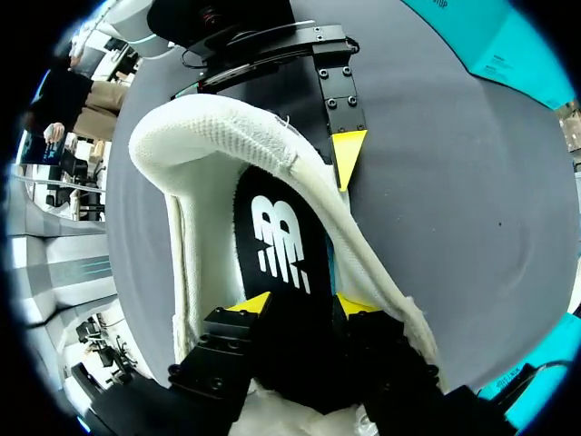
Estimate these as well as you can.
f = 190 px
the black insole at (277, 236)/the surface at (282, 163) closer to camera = the surface at (282, 163)
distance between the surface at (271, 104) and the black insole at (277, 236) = 12 cm
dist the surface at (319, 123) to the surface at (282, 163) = 10 cm
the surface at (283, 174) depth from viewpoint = 7 cm
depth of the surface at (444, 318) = 12 cm
